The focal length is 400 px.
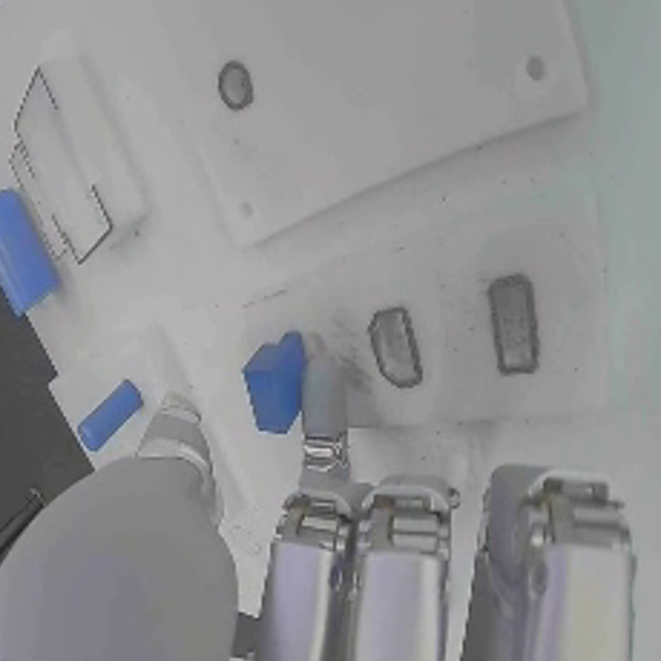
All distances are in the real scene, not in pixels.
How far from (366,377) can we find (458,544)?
7.7 cm

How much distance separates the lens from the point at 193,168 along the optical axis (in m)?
0.140

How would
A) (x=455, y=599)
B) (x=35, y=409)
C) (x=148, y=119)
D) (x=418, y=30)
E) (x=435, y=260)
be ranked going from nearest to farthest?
(x=418, y=30) < (x=435, y=260) < (x=148, y=119) < (x=455, y=599) < (x=35, y=409)

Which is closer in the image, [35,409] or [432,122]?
[432,122]

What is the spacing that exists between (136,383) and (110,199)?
0.280 feet

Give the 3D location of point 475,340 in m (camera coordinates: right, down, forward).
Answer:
(0.044, 0.001, 0.117)

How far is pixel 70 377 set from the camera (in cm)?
22.4

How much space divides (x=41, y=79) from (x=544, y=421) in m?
0.220

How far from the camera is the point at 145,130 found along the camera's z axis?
143mm

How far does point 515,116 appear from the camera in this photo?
9.3 cm

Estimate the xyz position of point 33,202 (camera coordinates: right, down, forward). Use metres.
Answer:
(-0.163, -0.068, 0.178)

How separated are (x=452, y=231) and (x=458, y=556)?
0.115 metres

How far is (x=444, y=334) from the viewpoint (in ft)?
0.397

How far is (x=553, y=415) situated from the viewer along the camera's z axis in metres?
0.114

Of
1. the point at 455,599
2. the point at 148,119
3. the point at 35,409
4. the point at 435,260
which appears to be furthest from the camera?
the point at 35,409

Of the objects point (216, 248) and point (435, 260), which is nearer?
point (435, 260)

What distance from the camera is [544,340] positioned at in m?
0.108

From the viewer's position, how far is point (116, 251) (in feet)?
0.577

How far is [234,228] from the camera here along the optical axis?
138mm

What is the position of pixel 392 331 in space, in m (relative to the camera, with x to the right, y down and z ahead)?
(0.020, 0.000, 0.127)

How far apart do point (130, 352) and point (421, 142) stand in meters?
0.159

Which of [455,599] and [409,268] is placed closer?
[409,268]

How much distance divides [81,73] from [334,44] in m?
0.115
